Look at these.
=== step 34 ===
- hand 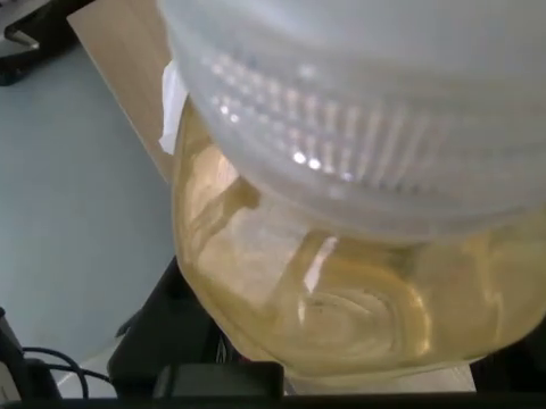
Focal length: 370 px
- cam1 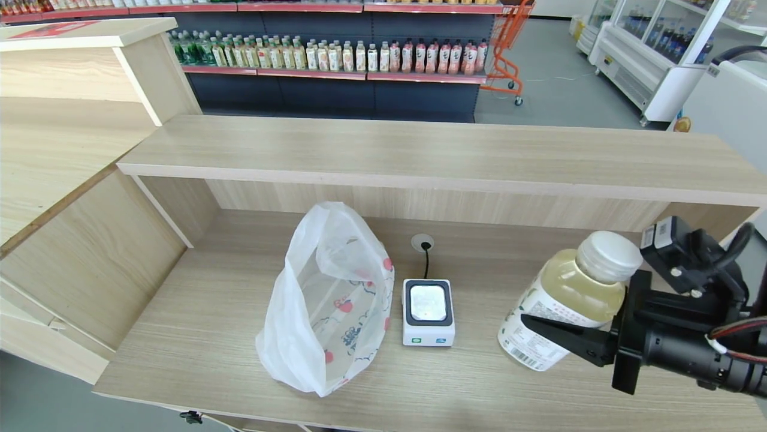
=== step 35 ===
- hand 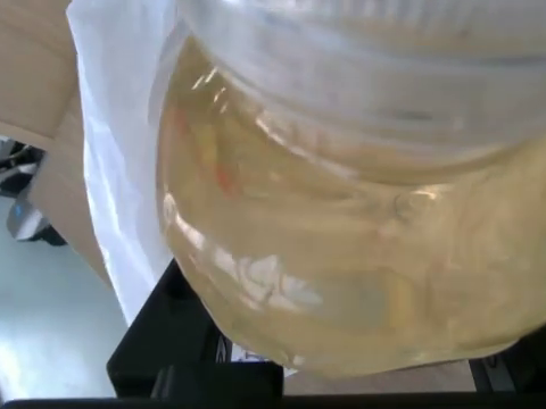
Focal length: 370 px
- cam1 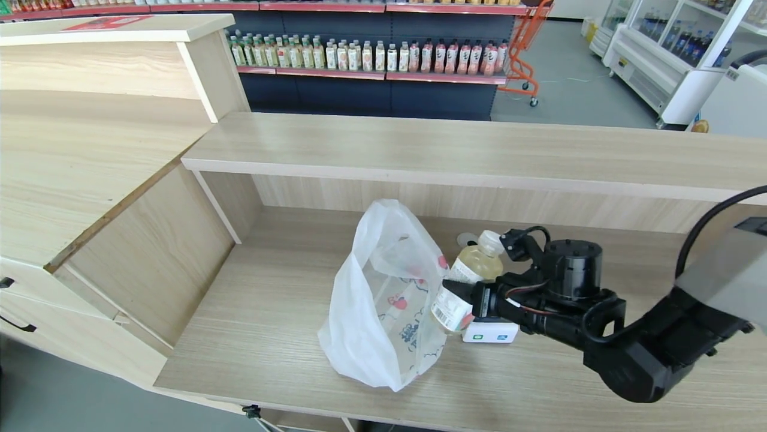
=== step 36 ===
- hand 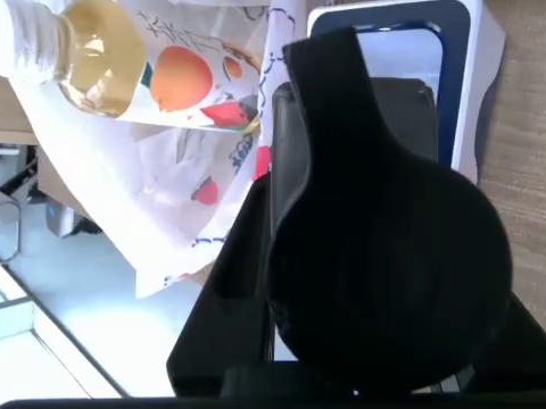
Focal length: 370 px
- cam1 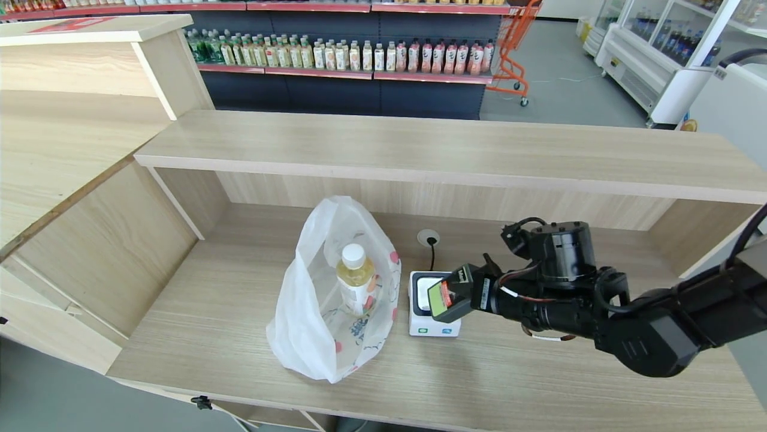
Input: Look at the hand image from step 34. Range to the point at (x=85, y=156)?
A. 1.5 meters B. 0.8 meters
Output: A. 1.5 meters
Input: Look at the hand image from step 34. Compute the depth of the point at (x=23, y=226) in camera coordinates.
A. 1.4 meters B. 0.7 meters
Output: A. 1.4 meters
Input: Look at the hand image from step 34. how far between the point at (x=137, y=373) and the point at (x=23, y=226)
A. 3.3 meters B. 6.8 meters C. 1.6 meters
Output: C. 1.6 meters
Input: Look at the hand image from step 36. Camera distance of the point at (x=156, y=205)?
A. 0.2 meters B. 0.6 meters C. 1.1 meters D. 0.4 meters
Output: D. 0.4 meters
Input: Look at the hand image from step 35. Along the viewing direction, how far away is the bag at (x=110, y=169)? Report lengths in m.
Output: 0.2 meters
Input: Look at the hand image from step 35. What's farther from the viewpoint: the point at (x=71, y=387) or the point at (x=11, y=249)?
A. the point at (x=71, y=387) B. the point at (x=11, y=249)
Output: B. the point at (x=11, y=249)
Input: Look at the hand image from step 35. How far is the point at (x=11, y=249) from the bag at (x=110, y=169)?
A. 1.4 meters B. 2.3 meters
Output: B. 2.3 meters
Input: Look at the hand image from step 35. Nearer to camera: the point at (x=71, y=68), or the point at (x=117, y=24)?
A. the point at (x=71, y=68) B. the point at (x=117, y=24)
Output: B. the point at (x=117, y=24)
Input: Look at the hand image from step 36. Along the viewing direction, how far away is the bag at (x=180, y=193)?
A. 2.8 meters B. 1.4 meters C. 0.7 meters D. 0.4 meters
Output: D. 0.4 meters
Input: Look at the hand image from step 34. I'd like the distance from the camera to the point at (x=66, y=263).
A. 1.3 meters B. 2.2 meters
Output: A. 1.3 meters
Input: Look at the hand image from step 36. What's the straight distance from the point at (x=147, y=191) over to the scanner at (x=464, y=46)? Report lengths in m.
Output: 0.3 meters
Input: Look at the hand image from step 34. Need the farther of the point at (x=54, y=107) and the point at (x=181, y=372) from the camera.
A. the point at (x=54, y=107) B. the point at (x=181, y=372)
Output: A. the point at (x=54, y=107)
